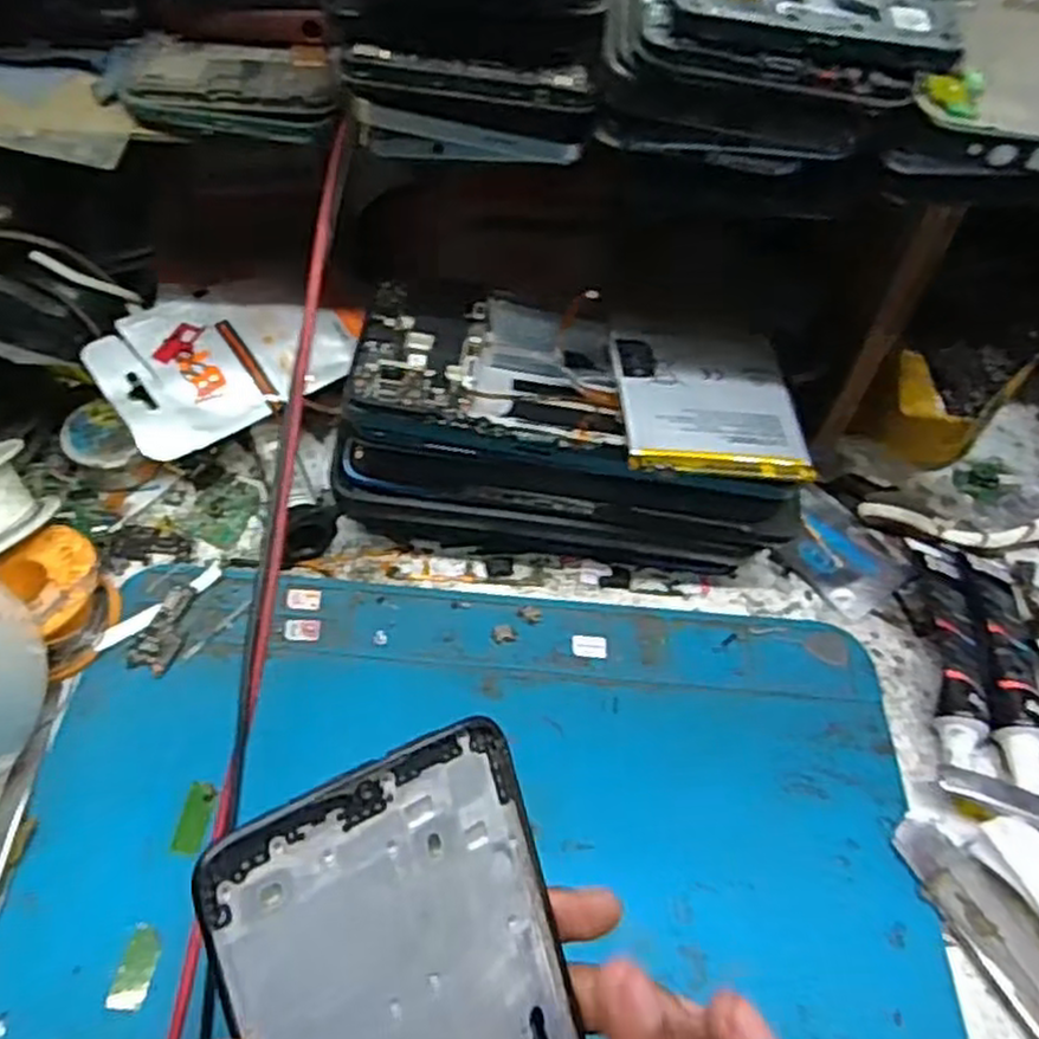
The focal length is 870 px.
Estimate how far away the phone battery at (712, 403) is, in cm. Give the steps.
Opposite edges: (612, 330), (813, 478)
Real size ≈ 8.9 cm
Apparent size = √((813 - 612)² + (478 - 330)²) = 250 px
Distance from the camera = focal length · real size / apparent size = 870 · 8.9 / 250 = 31.0 cm
